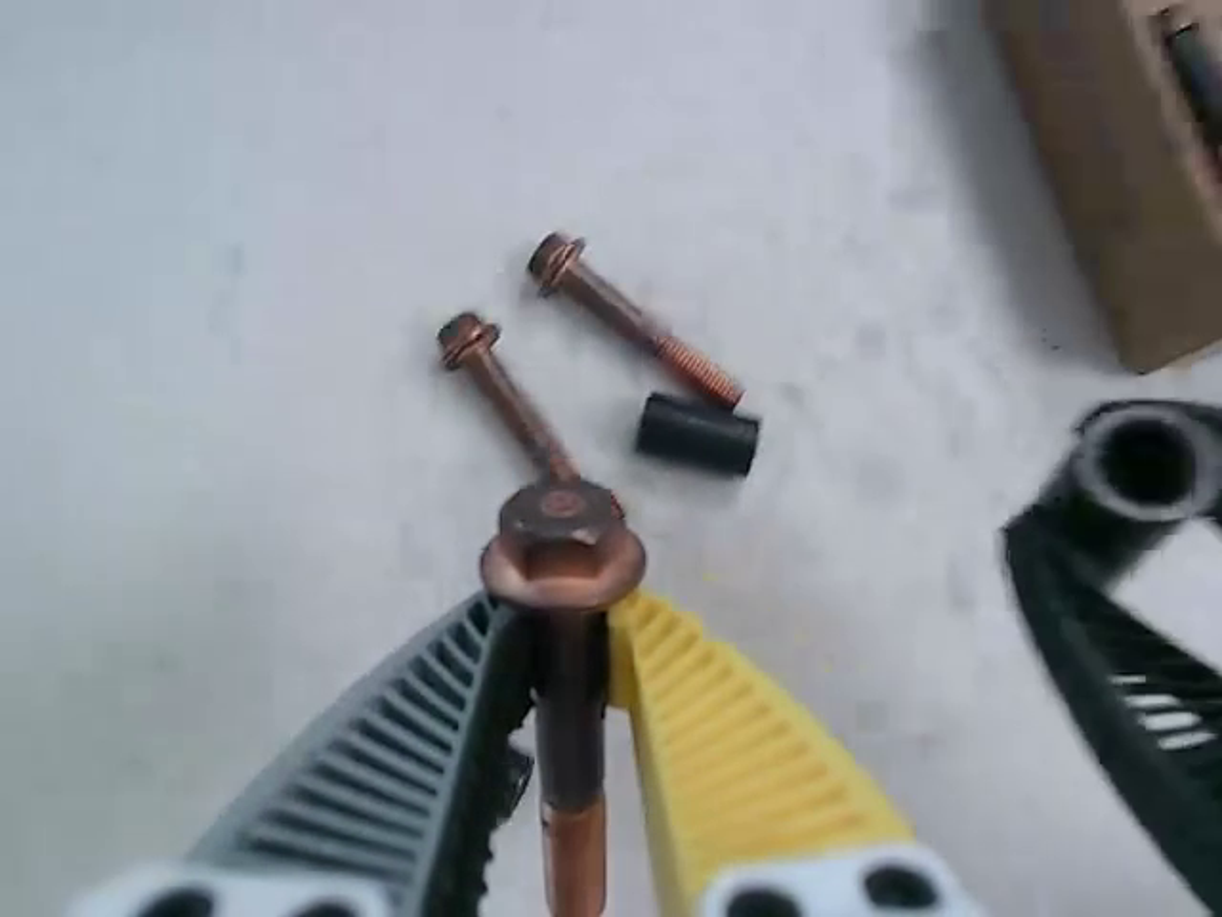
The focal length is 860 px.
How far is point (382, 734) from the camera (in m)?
0.093
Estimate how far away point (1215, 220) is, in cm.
23.1
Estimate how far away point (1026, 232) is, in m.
0.257
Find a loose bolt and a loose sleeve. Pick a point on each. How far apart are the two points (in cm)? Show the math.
Loose bolt: pixel (501, 383), depth ~ 25.3 cm
Loose sleeve: pixel (697, 432), depth ~ 24.1 cm
Offset across the image ~ 5.9 cm
Depth offset = 25.3 - 24.1 = 1.2 cm
Total distance = sqrt(offset across the image**2 + depth offset**2) = sqrt(5.9**2 + 1.2**2) = 6.0 cm
